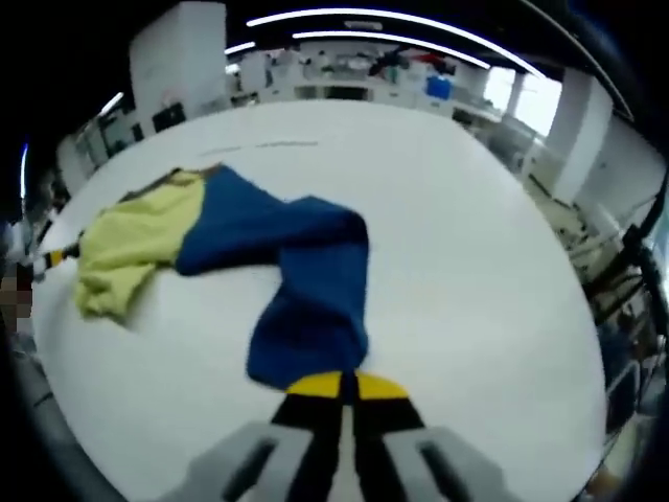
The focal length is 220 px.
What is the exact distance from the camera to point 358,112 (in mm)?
562

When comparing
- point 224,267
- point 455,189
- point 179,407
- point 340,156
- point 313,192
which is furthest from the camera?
point 340,156

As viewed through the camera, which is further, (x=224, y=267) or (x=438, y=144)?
(x=438, y=144)

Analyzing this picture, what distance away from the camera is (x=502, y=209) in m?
0.263

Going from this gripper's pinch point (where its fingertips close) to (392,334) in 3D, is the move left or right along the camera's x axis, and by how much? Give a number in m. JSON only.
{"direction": "right", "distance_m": 0.024}

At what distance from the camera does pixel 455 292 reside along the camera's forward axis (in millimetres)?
172

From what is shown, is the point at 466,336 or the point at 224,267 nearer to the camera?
the point at 466,336

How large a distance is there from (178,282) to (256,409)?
0.139 metres

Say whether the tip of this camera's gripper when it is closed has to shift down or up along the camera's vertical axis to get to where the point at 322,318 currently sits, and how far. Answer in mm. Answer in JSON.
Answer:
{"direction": "up", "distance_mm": 27}

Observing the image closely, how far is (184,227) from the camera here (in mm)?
204

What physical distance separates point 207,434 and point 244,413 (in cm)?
3.5

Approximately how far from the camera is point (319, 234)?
0.181 meters

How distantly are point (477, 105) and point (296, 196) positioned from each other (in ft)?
16.109

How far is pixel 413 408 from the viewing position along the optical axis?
0.074 metres

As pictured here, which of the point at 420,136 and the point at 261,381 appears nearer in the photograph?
the point at 261,381

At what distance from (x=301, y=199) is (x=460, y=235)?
0.568 feet

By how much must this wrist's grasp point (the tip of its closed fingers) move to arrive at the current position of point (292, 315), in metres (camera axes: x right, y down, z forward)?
(-0.043, -0.028, 0.004)

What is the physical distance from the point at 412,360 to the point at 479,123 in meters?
3.134

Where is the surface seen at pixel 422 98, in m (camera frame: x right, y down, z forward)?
(0.783, -1.708, 1.560)

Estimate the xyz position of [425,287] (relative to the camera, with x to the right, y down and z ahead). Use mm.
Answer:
(69, 13, 175)

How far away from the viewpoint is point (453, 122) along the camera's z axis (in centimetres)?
62.6

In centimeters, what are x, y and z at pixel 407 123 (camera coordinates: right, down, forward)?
(18.2, -42.3, 50.5)

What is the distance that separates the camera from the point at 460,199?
10.43 inches

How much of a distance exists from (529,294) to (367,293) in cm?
18.0

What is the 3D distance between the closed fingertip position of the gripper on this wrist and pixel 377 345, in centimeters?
2.1

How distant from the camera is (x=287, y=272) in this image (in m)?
0.153

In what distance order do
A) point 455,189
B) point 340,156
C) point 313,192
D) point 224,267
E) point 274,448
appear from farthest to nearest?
point 340,156, point 455,189, point 313,192, point 224,267, point 274,448
